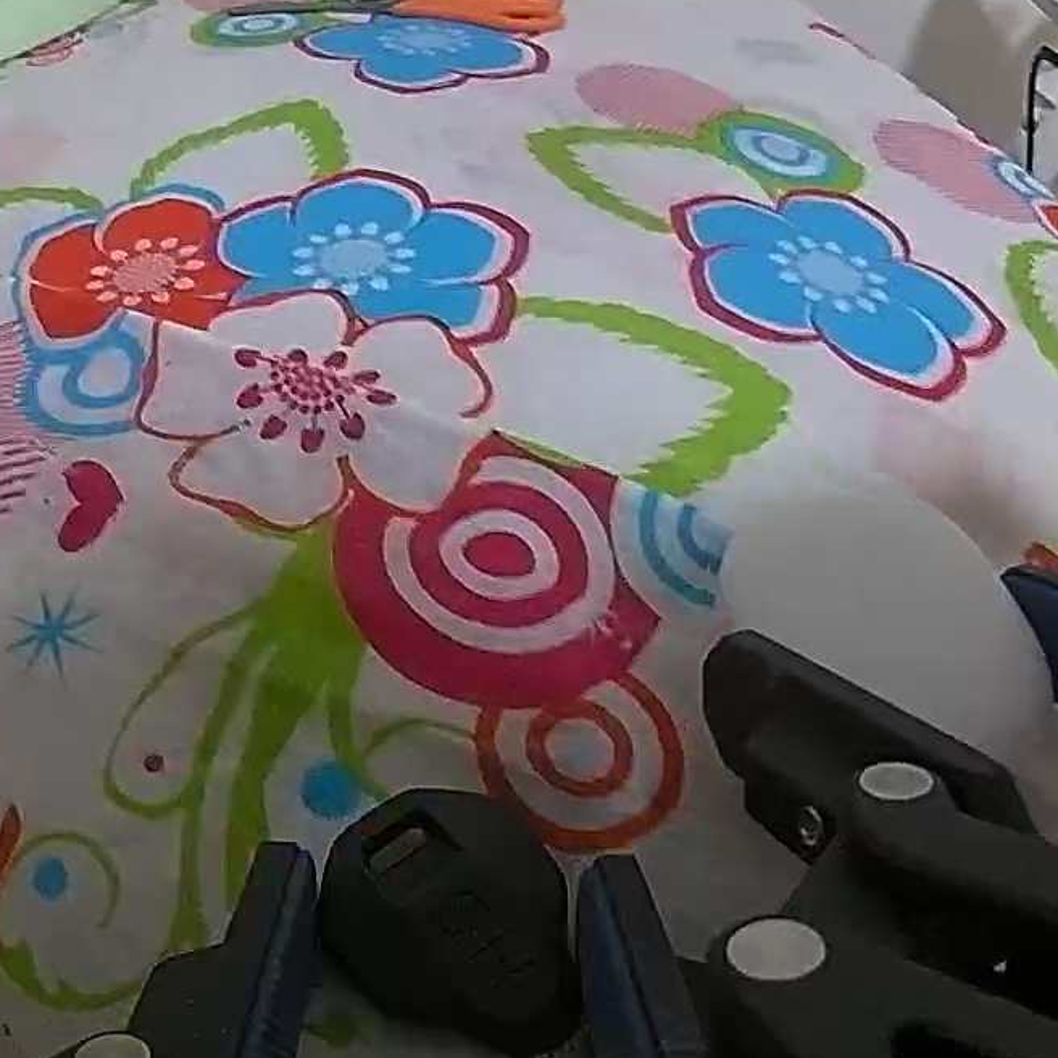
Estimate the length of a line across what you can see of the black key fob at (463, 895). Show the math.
True span ≈ 3.1 cm
Edges: (430, 1028), (488, 795)
Span in the image = √((488 − 430)² + (1028 − 795)²) = 240 px
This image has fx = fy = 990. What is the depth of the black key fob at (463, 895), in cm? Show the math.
Distance from the camera = focal length × true span / span in the image = 990 × 3.1 / 240 = 12.8 cm
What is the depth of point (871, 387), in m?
0.190
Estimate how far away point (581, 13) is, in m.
0.319
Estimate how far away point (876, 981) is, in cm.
6.0
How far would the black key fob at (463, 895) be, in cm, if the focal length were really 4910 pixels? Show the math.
Distance from the camera = focal length × true span / span in the image = 4910 × 3.1 / 240 = 63.4 cm
